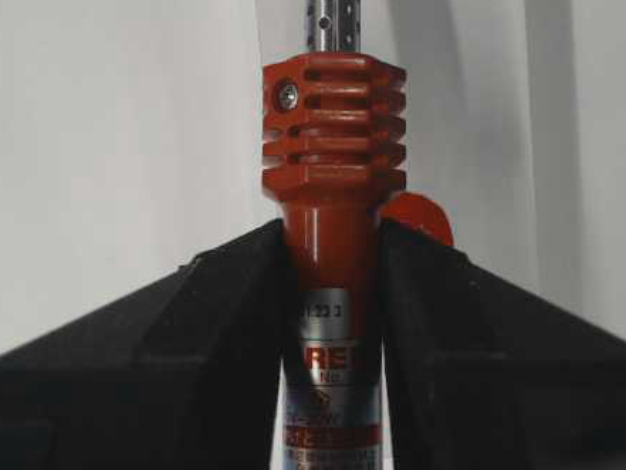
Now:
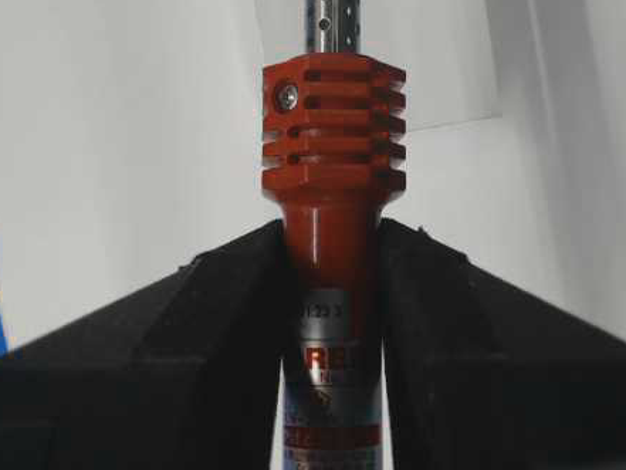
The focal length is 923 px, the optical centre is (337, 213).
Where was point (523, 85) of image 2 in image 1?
hidden
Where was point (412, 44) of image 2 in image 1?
hidden
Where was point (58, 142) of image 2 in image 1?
hidden
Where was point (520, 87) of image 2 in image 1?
hidden
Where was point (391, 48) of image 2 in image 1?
hidden
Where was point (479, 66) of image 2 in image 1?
hidden
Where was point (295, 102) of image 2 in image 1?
moved
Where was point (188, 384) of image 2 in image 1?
on the gripper
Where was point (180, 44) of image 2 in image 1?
hidden
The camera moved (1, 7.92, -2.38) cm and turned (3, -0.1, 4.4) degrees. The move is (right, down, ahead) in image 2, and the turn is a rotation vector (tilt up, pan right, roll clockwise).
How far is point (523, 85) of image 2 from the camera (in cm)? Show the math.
In image 1: hidden, so can't triangulate
Estimated depth ≈ 23.8 cm
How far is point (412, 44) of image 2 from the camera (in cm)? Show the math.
In image 1: hidden, so can't triangulate
Estimated depth ≈ 22.1 cm
